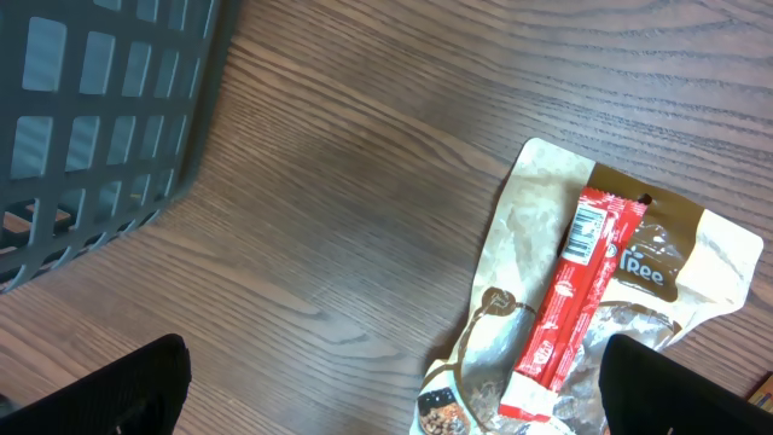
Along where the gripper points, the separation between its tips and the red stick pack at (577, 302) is 11 cm.
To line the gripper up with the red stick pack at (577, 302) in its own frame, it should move 11 cm to the right and 7 cm down.
